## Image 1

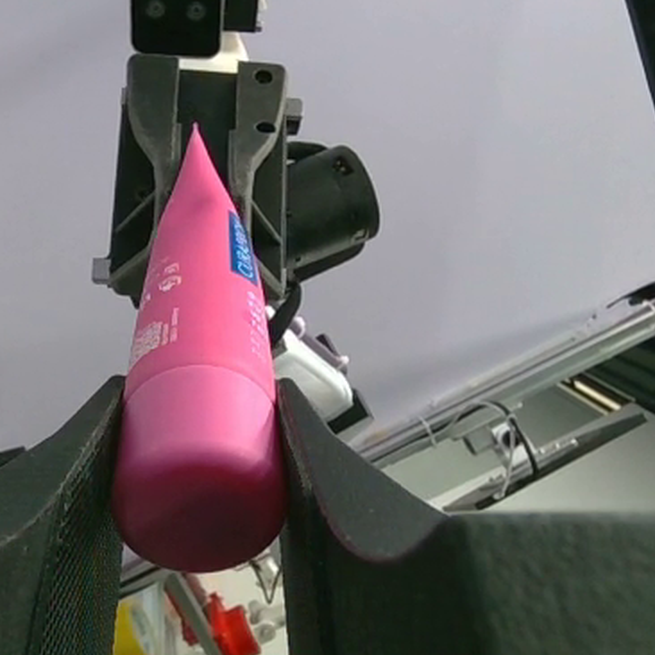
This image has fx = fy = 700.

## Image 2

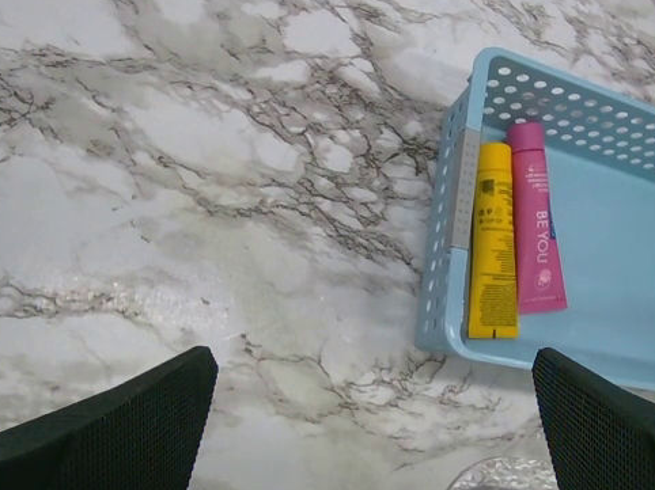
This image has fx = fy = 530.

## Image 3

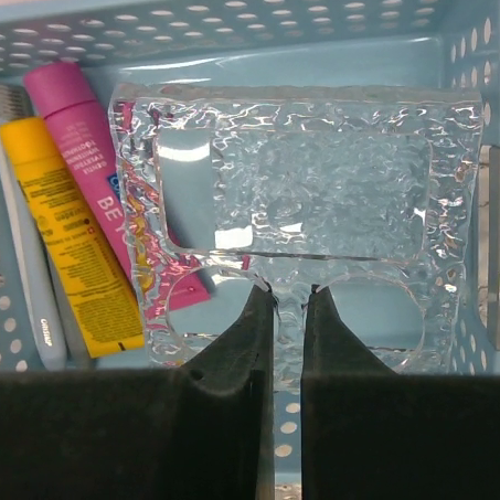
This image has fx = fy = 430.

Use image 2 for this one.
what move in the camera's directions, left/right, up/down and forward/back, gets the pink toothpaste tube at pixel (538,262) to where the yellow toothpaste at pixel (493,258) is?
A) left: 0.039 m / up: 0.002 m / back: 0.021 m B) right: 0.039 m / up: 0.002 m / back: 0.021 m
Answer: A)
